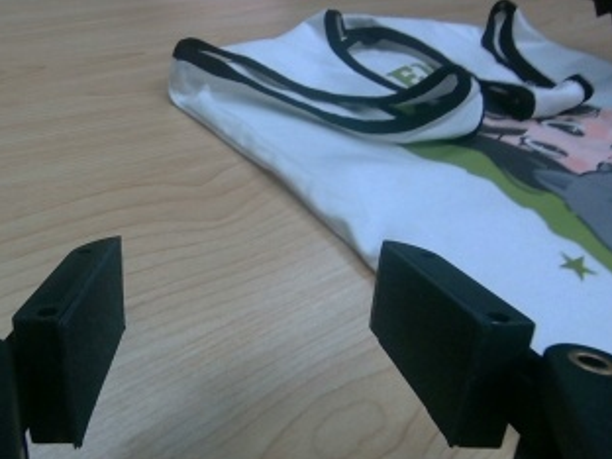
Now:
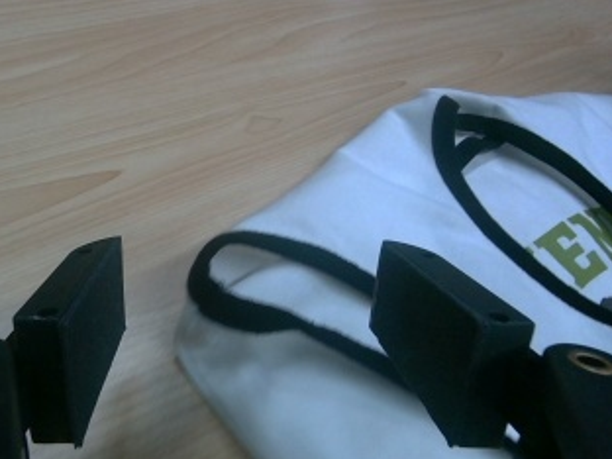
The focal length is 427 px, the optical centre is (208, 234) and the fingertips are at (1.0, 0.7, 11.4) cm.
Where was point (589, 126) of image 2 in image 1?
[438, 30]
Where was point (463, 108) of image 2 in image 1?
[352, 24]
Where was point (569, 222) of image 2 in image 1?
[410, 65]
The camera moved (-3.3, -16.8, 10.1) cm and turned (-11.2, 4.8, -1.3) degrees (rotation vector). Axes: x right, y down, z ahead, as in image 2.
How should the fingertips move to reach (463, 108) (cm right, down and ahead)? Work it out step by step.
In image 1: (352, 24)
Lens distortion: small
With the camera's turn undone = (352, 24) rotated by (11.2, -4.8, 1.3) degrees = (335, -81)
Shift in y = -81 - 108 = -189 px
Pixels from centre = -81 - 234 = -315 px
Depth = (focal length · move down - pixels from centre · move ahead) / shift = (427 · (-16.8) - (-315) · 10.1) / (-189) = (-7173.6 - (-3181.5)) / (-189) = -3992.1 / (-189) = 21.1 cm
Right of the camera ≈ 12.8 cm
Down from the camera ≈ -6.3 cm
From the fingertips = (right, down, depth) - fingertips = (12.8, -6.3, 21.1) - (1.0, 0.7, 11.4) = (11.8, -7.0, 9.7) cm
Between the fingers? no
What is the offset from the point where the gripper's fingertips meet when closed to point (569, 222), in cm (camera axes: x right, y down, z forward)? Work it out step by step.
In image 1: (410, 65)
Lens distortion: small
With the camera's turn undone = (410, 65) rotated by (11.2, -4.8, 1.3) degrees = (391, -27)
Shift in y = -27 - 222 = -249 px
Pixels from centre = -27 - 234 = -261 px
Depth = (focal length · move down - pixels from centre · move ahead) / shift = (427 · (-16.8) - (-261) · 10.1) / (-249) = (-7173.6 - (-2636.1)) / (-249) = -4537.5 / (-249) = 18.2 cm
Right of the camera ≈ 15.6 cm
Down from the camera ≈ -0.5 cm
From the fingertips = (right, down, depth) - fingertips = (15.6, -0.5, 18.2) - (1.0, 0.7, 11.4) = (14.6, -1.2, 6.8) cm
Between the fingers? no
